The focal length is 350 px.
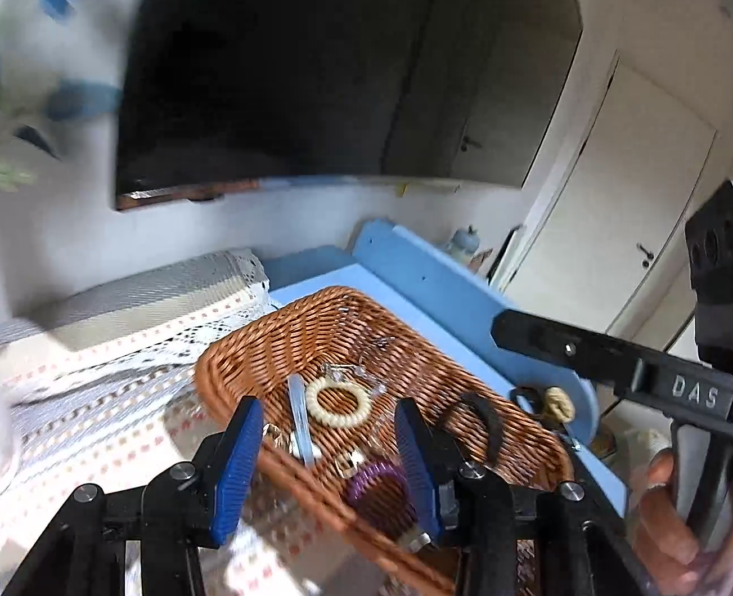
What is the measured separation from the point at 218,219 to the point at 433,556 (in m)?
0.366

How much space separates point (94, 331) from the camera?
225 millimetres

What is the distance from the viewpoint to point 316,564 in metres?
0.181

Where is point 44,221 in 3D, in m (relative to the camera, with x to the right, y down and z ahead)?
(-0.248, -0.066, 0.176)

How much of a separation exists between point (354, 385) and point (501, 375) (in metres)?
0.239

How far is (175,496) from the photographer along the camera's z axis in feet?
0.189

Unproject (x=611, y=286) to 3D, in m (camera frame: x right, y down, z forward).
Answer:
(1.679, -0.104, 1.924)

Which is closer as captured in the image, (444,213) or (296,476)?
(296,476)

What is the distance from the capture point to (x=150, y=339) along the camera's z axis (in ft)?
0.851

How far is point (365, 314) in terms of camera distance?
33.1 centimetres

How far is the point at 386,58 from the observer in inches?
9.03

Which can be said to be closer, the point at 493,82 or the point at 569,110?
the point at 493,82

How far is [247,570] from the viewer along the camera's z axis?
0.529 ft

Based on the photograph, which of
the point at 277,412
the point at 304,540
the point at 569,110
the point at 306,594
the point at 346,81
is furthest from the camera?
the point at 569,110

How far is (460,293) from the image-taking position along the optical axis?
439 millimetres

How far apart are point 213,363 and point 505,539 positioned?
0.651 ft

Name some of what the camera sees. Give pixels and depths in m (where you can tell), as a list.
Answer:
- pale blue hair clip [300,420]: 0.244 m
- striped lace-edged cloth [110,403]
- cream bead bracelet [338,404]
- purple coil hair tie [380,479]
- brown wicker tray [245,352]: 0.235 m
- black band [476,420]

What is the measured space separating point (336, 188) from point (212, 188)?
0.926ft
